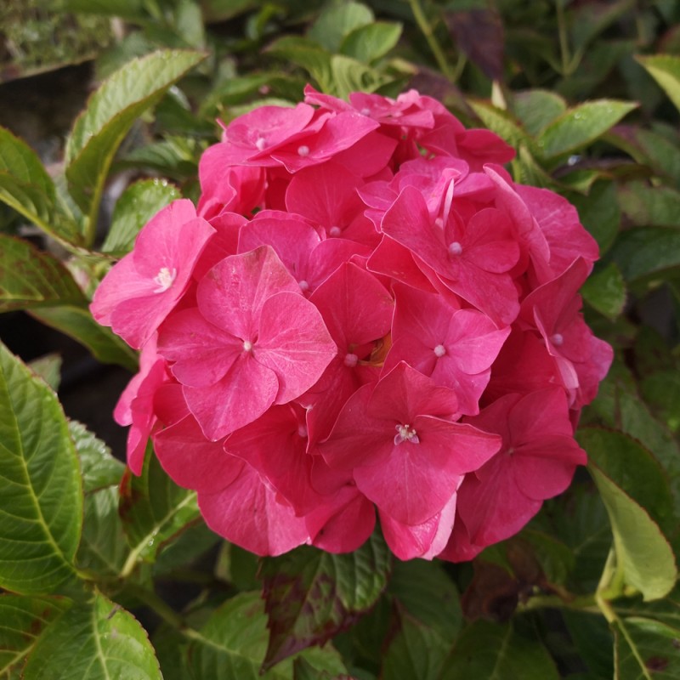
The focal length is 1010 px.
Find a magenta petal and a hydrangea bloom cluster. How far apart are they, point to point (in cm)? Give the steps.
Magenta petal: pixel (293, 343), depth ≈ 27.6 cm
Hydrangea bloom cluster: pixel (359, 333), depth ≈ 28.4 cm
Offset across the image ≈ 1.8 cm
Depth offset = 28.4 - 27.6 = 0.8 cm
Total distance = √(offset across the image² + depth offset²) = √(1.8² + 0.8²) = 2.0 cm
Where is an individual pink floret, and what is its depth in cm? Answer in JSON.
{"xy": [245, 342], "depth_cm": 28.3}
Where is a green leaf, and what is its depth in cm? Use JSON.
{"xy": [118, 118], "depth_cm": 36.7}
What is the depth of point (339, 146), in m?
0.30
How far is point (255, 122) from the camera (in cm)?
34.1
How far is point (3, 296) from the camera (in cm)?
37.7
